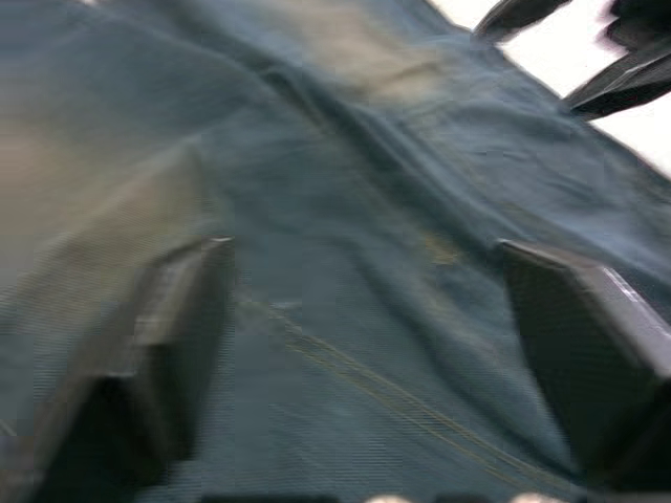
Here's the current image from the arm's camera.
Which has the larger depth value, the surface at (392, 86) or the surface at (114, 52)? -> The surface at (392, 86).
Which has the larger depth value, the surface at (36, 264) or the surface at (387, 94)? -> The surface at (387, 94).
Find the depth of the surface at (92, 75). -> Roughly 23 centimeters.
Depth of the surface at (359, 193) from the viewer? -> Roughly 22 centimeters.
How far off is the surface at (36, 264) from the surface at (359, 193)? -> Roughly 15 centimeters.
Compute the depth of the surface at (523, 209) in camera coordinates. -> Roughly 24 centimeters.
